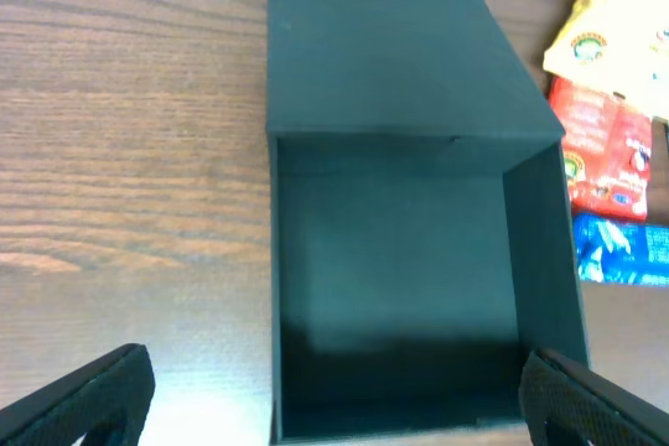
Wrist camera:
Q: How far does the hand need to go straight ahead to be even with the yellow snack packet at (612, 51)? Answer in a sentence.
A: The fingertips would draw even with the yellow snack packet at (612, 51) after a forward move of 28.6 cm.
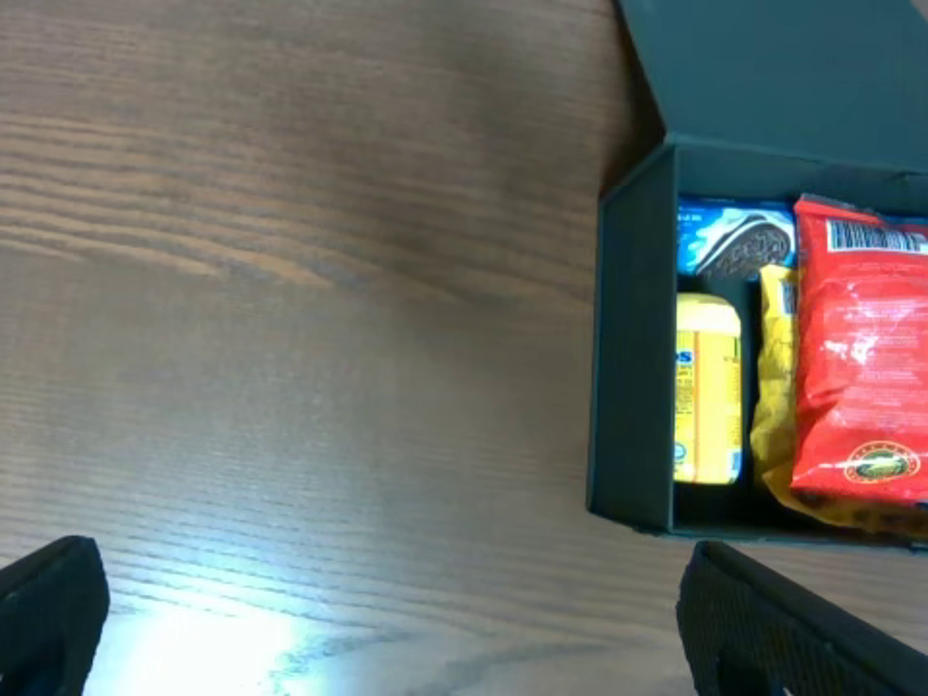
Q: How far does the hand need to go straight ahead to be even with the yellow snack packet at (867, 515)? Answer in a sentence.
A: The fingertips would draw even with the yellow snack packet at (867, 515) after a forward move of 17.8 cm.
